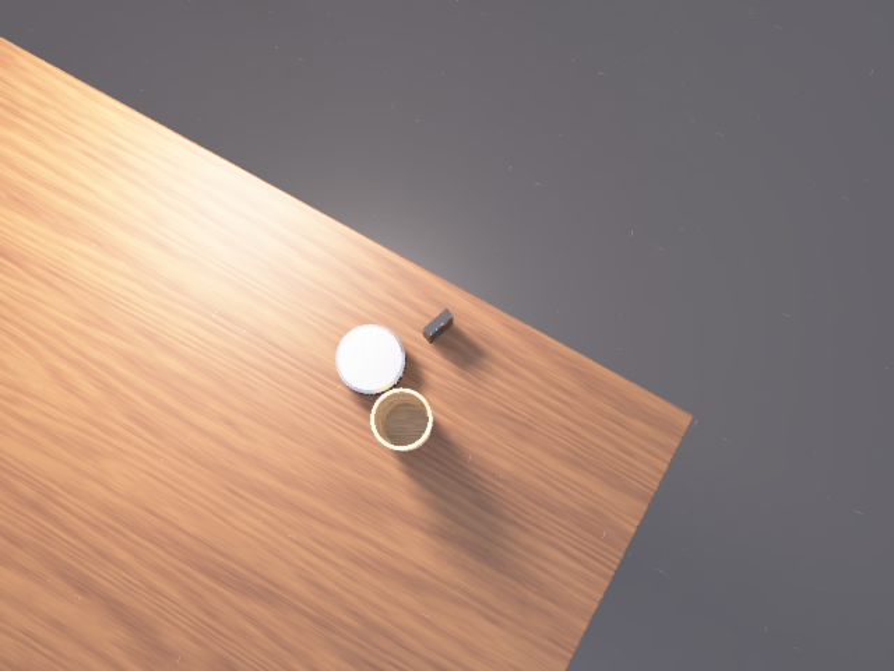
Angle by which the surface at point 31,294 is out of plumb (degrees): 90
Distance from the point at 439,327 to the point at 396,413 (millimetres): 123
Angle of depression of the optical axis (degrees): 80
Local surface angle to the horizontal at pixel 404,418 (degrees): 0
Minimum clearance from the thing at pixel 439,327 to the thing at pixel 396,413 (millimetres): 72
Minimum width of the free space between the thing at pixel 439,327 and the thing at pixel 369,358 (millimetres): 29
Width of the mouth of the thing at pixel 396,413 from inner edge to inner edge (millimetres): 60
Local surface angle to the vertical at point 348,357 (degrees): 90
